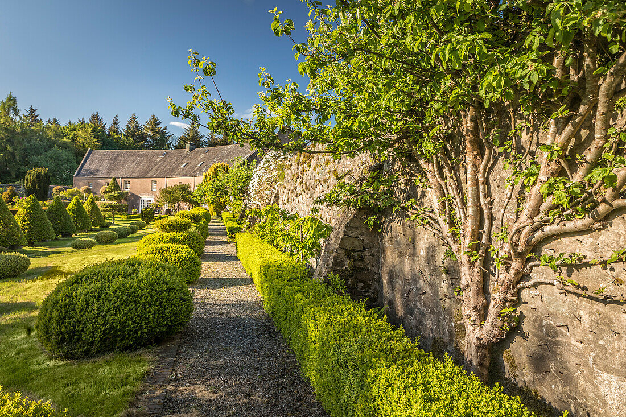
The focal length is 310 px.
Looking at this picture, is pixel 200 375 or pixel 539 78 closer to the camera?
pixel 539 78

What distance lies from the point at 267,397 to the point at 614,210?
390cm

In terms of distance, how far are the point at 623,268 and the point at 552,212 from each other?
0.57m

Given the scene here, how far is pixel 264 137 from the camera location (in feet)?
14.1

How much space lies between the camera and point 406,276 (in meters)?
4.61

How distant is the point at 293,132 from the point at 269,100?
21.9 inches

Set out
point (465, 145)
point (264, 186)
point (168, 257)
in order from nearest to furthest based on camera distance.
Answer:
point (465, 145)
point (168, 257)
point (264, 186)

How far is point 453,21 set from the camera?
2.37 meters

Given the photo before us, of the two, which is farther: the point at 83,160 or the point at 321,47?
the point at 83,160

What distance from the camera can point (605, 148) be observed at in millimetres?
2279

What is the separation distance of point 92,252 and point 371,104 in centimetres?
1426

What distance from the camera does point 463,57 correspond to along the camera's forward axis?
220cm

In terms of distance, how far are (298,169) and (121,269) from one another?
502cm

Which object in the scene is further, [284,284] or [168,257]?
[168,257]

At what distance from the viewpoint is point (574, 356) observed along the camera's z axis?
98.4 inches

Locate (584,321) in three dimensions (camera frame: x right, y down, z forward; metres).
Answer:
(2.12, 0.89, 2.44)

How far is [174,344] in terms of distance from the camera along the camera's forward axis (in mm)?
5102

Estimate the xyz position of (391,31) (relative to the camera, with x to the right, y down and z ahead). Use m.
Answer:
(0.71, -1.62, 2.84)

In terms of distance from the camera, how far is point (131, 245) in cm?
1541

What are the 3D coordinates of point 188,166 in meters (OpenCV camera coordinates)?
(-17.45, -5.80, 43.59)

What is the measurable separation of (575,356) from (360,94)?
3119mm

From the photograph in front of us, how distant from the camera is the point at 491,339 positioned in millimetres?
3121

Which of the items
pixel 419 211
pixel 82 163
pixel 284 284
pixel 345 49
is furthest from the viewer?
pixel 82 163
